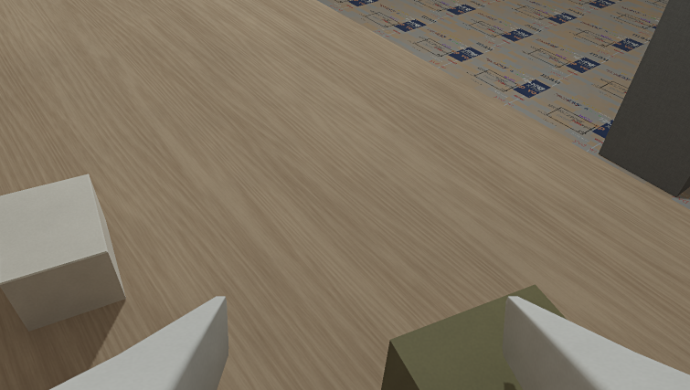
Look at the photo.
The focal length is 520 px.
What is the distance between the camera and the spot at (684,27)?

~140.3 centimeters.

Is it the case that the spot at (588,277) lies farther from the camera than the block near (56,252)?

Yes.

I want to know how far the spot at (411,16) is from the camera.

~253.5 centimeters.

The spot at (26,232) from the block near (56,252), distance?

~1.8 centimeters.

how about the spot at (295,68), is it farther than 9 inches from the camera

Yes.

